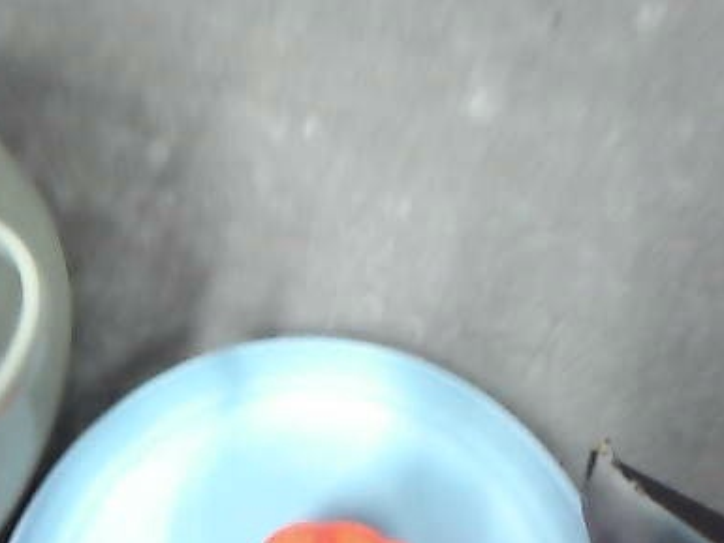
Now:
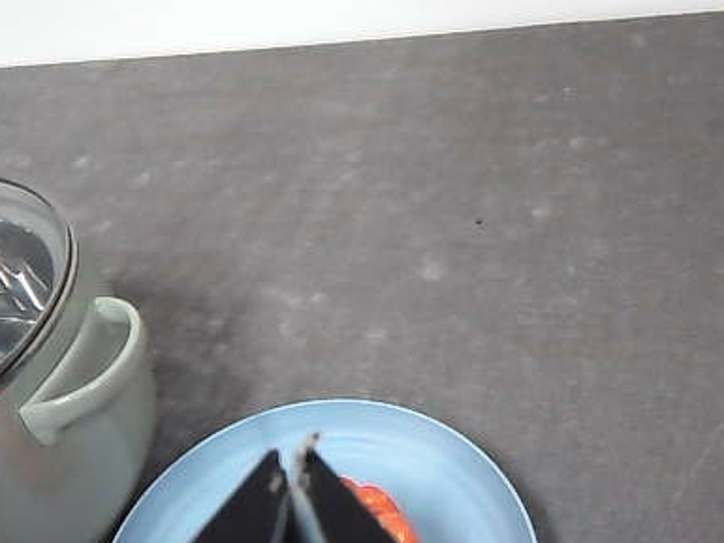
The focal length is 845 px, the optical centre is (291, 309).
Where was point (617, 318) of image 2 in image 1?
out of view
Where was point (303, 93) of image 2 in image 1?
out of view
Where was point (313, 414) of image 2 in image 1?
[306, 356]
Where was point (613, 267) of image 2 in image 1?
out of view
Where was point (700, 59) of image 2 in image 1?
out of view
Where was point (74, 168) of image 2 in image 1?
out of view
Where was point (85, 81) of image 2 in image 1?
out of view
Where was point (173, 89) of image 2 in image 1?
out of view
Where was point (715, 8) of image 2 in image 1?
out of view
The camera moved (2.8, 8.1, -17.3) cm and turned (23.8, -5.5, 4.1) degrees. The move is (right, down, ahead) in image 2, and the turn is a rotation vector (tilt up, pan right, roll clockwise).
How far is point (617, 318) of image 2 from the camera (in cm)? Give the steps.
Same point in image 1: out of view, so can't triangulate
Depth by eye ≈ 47.2 cm
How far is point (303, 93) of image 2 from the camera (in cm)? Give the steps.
Same point in image 1: out of view, so can't triangulate
Depth by eye ≈ 74.5 cm
